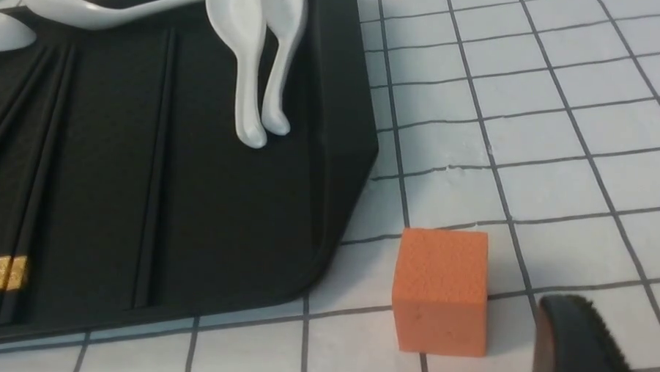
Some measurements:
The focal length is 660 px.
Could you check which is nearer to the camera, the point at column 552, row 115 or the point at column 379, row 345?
the point at column 379, row 345
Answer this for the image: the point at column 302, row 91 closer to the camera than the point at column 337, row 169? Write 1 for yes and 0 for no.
0
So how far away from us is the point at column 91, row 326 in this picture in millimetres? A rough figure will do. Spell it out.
three hundred nineteen millimetres
